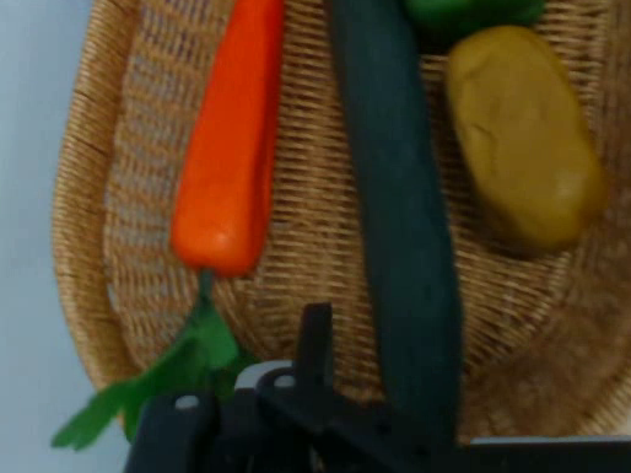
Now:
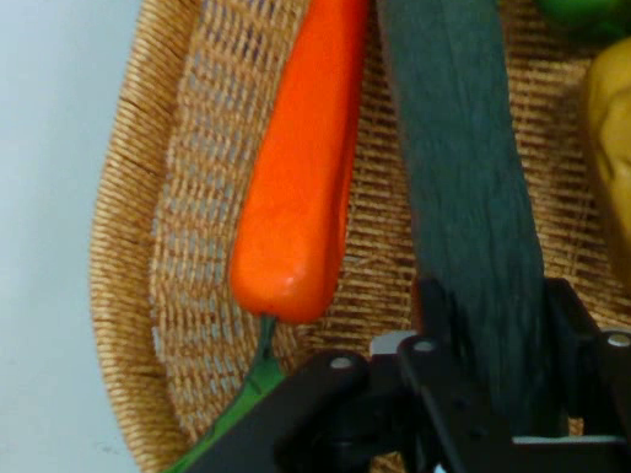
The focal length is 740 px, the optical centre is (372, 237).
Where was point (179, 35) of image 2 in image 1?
[122, 38]
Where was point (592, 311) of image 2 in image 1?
[470, 254]
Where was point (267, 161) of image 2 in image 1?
[199, 141]
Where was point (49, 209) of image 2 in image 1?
[14, 197]
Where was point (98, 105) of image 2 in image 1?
[55, 104]
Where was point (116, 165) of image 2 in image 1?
[71, 146]
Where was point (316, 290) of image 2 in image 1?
[244, 246]
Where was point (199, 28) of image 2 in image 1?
[139, 33]
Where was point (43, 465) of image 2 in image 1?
[16, 419]
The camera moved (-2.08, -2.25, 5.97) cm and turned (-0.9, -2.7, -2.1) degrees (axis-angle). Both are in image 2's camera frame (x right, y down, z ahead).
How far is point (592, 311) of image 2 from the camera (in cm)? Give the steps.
Match in image 1: (470, 254)
Lens distortion: small
Without the rotation = (470, 254) rotated by (0.9, 2.7, 2.1) degrees = (505, 247)
Parallax in x = 505 - 592 = -87 px
Pixels from centre = 505 - 372 = 133 px
Depth = (focal length * move right - pixels from centre * move ahead) / parallax = (740 * (-2.08) - 133 * 5.97) / (-87) = (-1539.2 - 794.01) / (-87) = -2333.21 / (-87) = 26.8 cm
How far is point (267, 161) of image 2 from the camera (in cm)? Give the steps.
Match in image 1: (199, 141)
Lens distortion: small
Without the rotation = (199, 141) rotated by (0.9, 2.7, 2.1) degrees = (239, 125)
Parallax in y = 125 - 161 = -36 px
Pixels from centre = 125 - 237 = -112 px
Depth = (focal length * move down - pixels from centre * move ahead) / parallax = (740 * (-2.25) - (-112) * 5.97) / (-36) = (-1665 - (-668.64)) / (-36) = -996.36 / (-36) = 27.7 cm
